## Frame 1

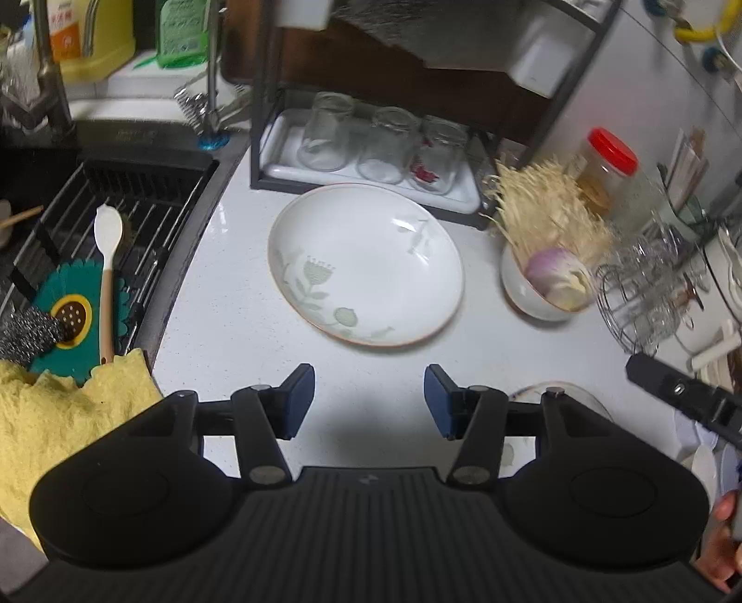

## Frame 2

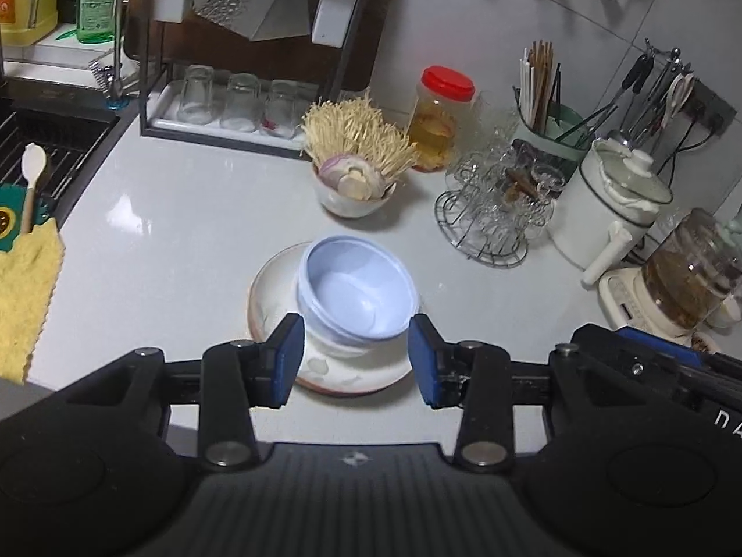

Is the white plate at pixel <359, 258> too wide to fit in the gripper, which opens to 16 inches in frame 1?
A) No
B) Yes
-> A
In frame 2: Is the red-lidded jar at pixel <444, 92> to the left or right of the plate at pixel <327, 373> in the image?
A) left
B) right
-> B
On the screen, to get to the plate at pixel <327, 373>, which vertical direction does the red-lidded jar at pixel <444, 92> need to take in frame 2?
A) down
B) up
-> A
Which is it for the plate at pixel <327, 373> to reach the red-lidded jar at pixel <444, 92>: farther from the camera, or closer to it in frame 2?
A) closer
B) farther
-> B
